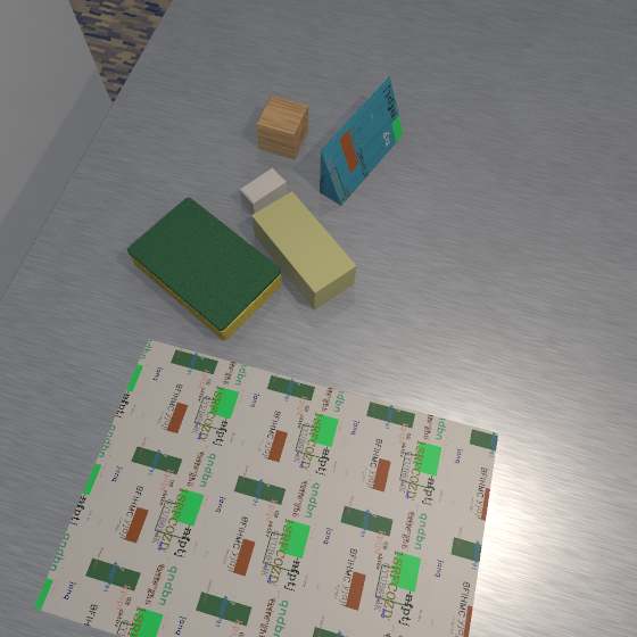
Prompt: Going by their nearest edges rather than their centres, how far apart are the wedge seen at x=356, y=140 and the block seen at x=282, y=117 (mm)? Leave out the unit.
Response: 42

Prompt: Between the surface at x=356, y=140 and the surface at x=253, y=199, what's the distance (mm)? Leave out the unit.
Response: 109

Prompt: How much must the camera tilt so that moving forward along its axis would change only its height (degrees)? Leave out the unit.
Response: 24

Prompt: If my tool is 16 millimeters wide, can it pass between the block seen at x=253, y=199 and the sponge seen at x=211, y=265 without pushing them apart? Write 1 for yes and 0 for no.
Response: 1

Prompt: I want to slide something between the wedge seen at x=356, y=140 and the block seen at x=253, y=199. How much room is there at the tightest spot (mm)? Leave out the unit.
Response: 31

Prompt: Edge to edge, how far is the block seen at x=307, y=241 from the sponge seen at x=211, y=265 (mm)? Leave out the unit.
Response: 8

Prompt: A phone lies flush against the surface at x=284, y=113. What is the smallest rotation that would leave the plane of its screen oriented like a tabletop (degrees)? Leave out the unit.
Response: 0

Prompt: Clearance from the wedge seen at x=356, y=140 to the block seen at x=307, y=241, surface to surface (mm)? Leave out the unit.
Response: 34

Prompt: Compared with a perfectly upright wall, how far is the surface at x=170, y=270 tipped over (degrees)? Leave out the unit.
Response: 90

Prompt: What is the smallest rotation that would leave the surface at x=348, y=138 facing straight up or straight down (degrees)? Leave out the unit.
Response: 67

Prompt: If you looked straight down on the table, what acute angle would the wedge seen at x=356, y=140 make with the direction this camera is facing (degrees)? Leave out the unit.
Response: 34

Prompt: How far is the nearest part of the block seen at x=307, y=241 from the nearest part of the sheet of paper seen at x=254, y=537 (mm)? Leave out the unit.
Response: 64

